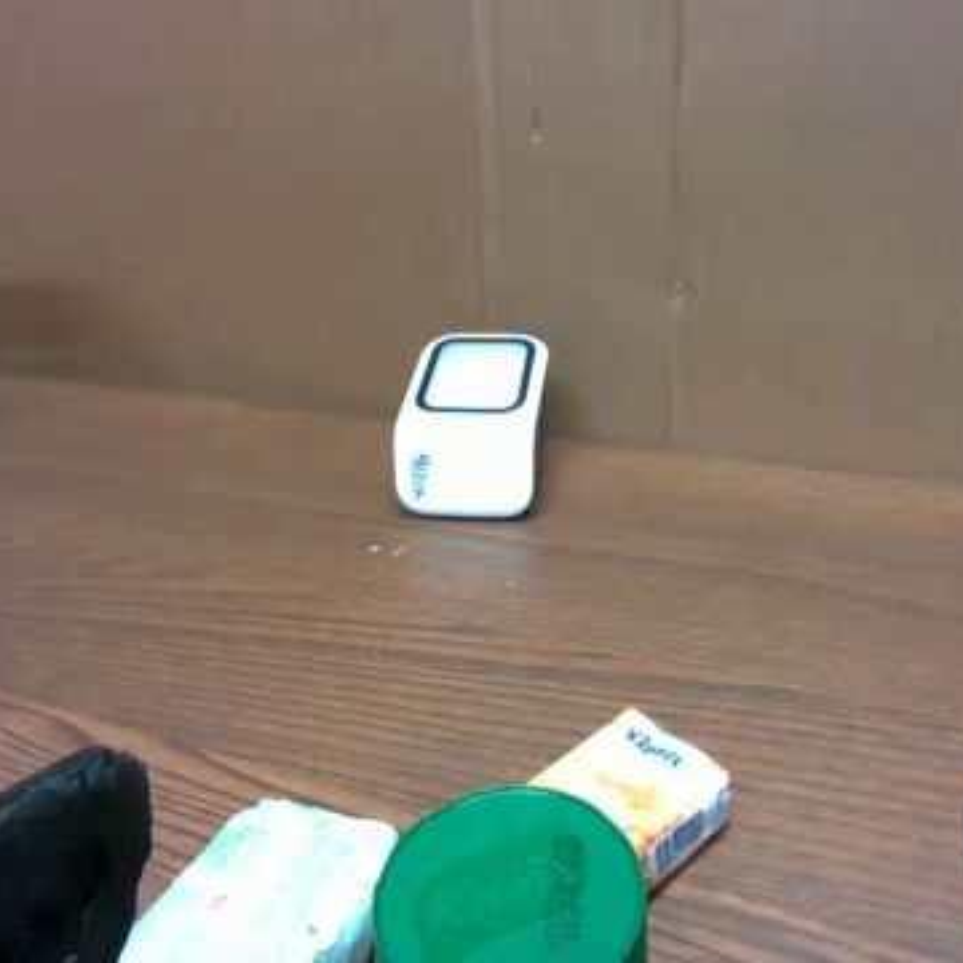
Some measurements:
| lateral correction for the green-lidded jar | left |
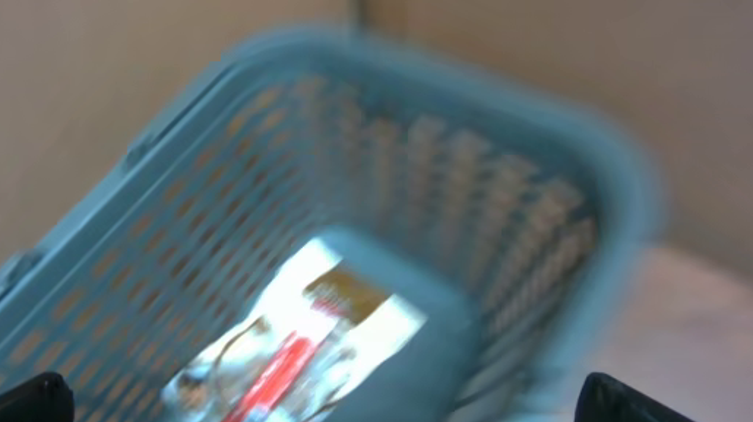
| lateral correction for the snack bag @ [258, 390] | left |
